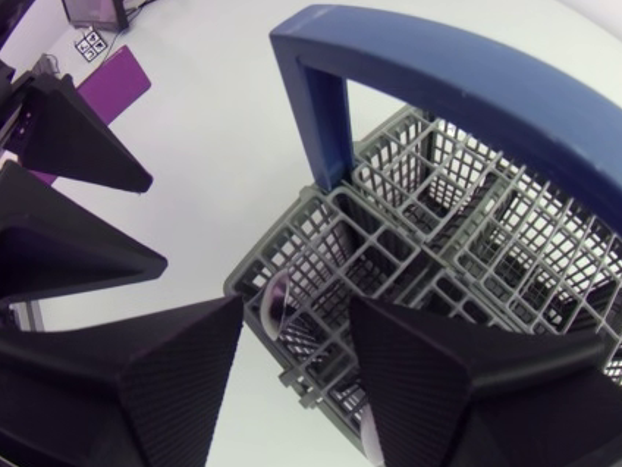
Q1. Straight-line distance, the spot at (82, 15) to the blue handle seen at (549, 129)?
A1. 115.2 centimetres

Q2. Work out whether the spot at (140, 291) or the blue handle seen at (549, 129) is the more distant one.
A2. the spot at (140, 291)

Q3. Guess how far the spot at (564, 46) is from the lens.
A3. 28.6 centimetres

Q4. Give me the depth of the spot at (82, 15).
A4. 66.8 centimetres

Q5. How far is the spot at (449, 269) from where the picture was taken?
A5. 12.3 centimetres

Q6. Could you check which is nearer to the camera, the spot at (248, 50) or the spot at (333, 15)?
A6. the spot at (333, 15)

